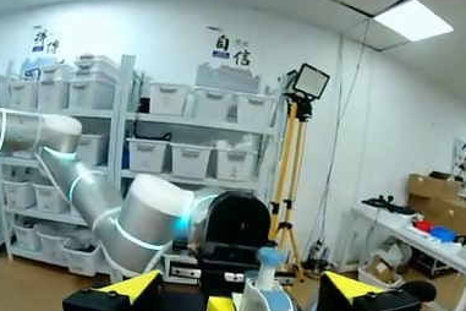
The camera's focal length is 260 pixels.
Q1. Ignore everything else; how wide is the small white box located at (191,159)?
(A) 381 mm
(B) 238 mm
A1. (B)

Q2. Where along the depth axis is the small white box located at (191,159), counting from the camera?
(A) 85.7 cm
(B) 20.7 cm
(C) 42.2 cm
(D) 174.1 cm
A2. (D)

